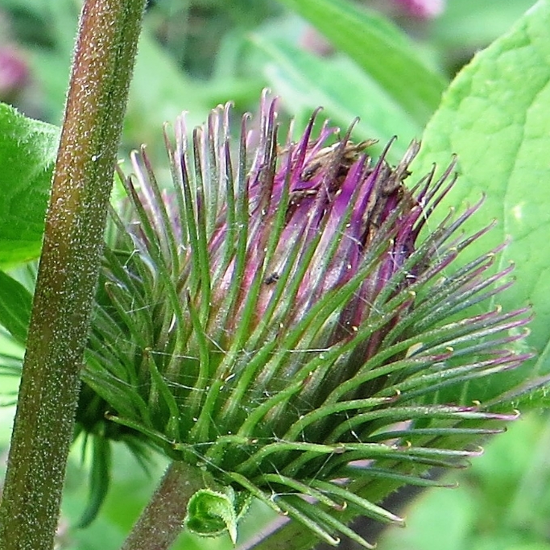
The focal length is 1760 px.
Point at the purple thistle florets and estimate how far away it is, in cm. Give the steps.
Pixel: (295, 318)
Endpoints: (117, 213), (491, 431)
Apparent size = sqrt((491 - 117)^2 + (431 - 213)^2) = 433 px
Real size: about 2.4 cm
Distance from the camera = focal length * real size / apparent size = 1760 * 2.4 / 433 = 9.8 cm
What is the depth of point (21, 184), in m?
0.096
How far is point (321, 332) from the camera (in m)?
0.098
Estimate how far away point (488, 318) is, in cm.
9.9
